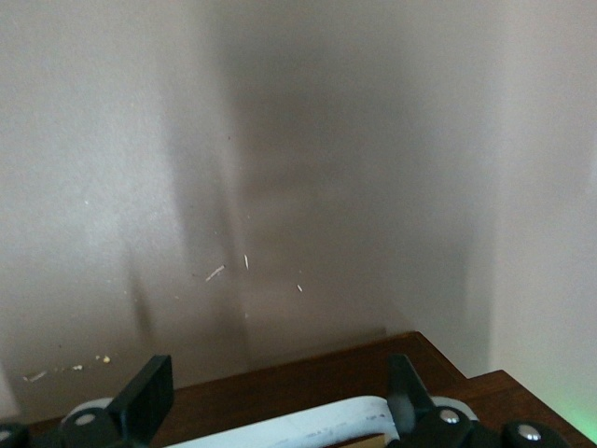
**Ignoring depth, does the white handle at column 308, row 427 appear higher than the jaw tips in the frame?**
No.

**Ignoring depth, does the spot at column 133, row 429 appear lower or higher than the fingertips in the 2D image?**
The spot at column 133, row 429 is lower in the 2D image.

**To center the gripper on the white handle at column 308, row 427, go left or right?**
Relative to the gripper, the white handle at column 308, row 427 is on the right.

